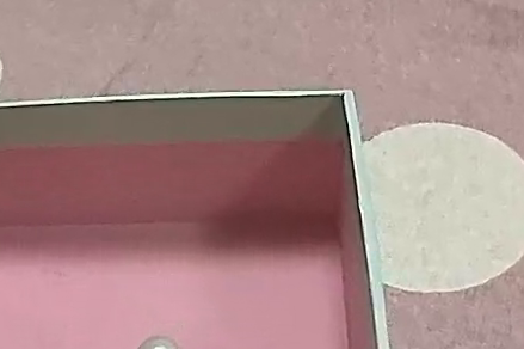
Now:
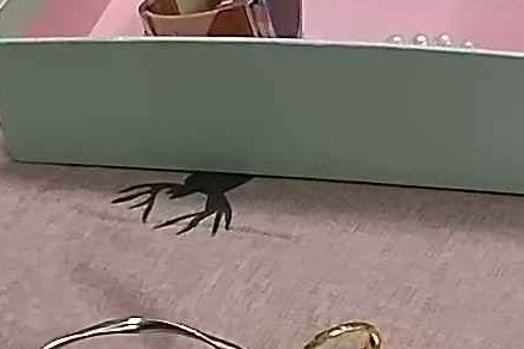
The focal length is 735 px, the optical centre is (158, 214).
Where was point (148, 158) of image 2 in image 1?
out of view
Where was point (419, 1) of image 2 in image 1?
[141, 302]
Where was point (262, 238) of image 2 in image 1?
out of view
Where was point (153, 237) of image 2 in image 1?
out of view
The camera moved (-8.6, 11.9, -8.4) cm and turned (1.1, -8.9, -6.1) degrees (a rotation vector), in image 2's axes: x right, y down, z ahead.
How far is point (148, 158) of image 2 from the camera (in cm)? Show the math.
In image 1: out of view, so can't triangulate
Depth by eye ≈ 23.0 cm
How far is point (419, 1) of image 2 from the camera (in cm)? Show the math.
In image 1: (141, 302)
Lens distortion: too large to triangulate
Depth by eye ≈ 28.6 cm
